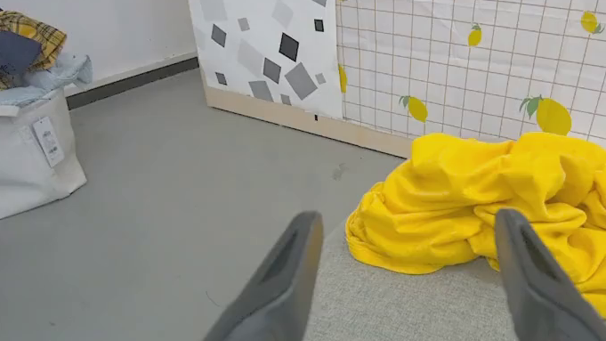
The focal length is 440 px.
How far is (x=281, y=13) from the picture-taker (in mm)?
1220

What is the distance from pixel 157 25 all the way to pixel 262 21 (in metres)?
0.742

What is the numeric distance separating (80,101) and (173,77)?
0.387 m

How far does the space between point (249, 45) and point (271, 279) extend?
1.322 m

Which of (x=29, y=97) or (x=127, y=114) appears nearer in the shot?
(x=29, y=97)

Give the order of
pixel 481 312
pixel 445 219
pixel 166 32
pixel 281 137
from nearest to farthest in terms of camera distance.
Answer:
pixel 481 312, pixel 445 219, pixel 281 137, pixel 166 32

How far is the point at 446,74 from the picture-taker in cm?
100.8

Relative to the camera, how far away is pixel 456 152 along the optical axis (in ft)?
1.023

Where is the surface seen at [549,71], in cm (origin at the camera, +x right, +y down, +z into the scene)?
(52.4, -21.7, 86.0)

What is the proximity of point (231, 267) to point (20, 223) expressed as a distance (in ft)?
1.814

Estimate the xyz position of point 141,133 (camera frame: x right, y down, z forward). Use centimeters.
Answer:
(-50.1, -11.3, 149.8)

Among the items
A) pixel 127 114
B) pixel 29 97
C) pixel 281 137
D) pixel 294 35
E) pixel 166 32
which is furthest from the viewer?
pixel 166 32

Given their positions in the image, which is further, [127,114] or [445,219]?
[127,114]

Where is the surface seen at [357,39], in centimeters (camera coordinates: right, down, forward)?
(13.9, -33.3, 111.6)

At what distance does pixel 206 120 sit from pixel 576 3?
1.149m

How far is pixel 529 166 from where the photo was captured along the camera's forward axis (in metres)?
0.259

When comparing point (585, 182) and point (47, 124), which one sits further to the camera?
point (47, 124)

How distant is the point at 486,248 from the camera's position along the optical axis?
27.9 cm

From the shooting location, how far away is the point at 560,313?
0.221 ft

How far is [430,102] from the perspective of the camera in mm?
1066

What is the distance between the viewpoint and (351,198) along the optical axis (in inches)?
41.81

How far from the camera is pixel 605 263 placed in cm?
25.2

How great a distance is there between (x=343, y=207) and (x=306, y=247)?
0.945 metres
